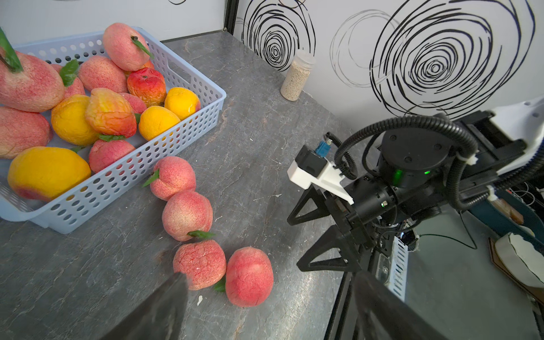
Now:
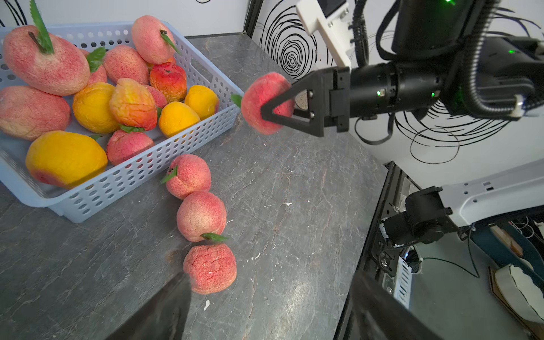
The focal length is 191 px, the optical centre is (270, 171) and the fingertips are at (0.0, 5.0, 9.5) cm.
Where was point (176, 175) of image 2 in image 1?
[158, 178]
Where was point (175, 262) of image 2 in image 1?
[166, 262]
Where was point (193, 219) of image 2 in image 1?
[176, 218]
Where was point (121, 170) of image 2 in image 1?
[101, 178]
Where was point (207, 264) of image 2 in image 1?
[194, 260]
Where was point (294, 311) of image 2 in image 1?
[288, 299]
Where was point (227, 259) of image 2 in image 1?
[215, 254]
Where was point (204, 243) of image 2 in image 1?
[192, 241]
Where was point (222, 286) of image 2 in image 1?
[212, 281]
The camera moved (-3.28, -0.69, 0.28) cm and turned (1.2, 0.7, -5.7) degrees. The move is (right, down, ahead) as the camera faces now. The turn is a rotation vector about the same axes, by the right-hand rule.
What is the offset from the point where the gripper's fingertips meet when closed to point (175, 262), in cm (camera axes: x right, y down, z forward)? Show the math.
In image 1: (166, 262)
Lens distortion: small
Corrected for the turn = (166, 262) rotated by (-1.2, -0.7, 5.7) degrees = (153, 256)
Parallax in x = 153 - 175 = -22 px
Pixels from centre = 153 - 270 = -117 px
Depth = (focal length * move right - pixels from centre * move ahead) / parallax = (191 * (-3.28) - (-117) * 0.28) / (-22) = (-626.48 - (-32.76)) / (-22) = -593.72 / (-22) = 27.0 cm
Right of the camera ≈ -13.4 cm
Down from the camera ≈ 12.0 cm
From the fingertips = (right, down, depth) - fingertips = (-13.4, 12.0, 27.0) - (0.0, 5.0, 9.5) = (-13.4, 7.0, 17.5) cm
If I closed now, would that point be between the fingertips? no
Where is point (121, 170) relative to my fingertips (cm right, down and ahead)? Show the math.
In image 1: (101, 178)
Lens distortion: small
Corrected for the turn = (101, 178) rotated by (-1.2, -0.7, 5.7) degrees = (97, 165)
Parallax in x = 97 - 121 = -24 px
Pixels from centre = 97 - 270 = -173 px
Depth = (focal length * move right - pixels from centre * move ahead) / parallax = (191 * (-3.28) - (-173) * 0.28) / (-24) = (-626.48 - (-48.44)) / (-24) = -578.04 / (-24) = 24.1 cm
Right of the camera = (x - centre x) * depth / focal length = (121 - 270) * 24.1 / 191 = -18.8 cm
Down from the camera = (y - centre y) * depth / focal length = (170 - 171) * 24.1 / 191 = -0.1 cm
From the fingertips = (right, down, depth) - fingertips = (-18.8, -0.1, 24.1) - (0.0, 5.0, 9.5) = (-18.8, -5.1, 14.6) cm
If I closed now, would that point be between the fingertips? no
